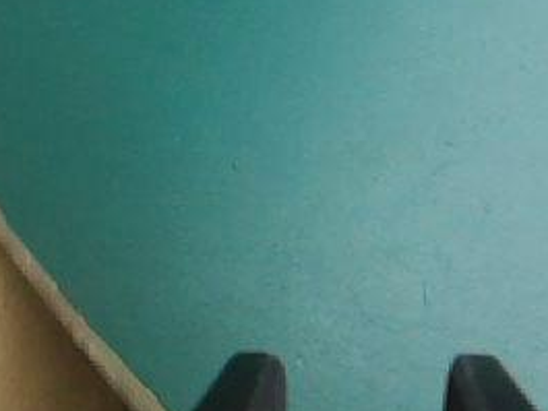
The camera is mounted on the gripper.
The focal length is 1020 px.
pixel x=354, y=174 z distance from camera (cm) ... 36.2
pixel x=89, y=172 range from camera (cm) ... 37.5
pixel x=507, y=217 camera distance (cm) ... 35.0
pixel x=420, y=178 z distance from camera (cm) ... 35.8
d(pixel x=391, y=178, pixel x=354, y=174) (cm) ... 1.3
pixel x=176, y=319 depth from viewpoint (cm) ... 35.7
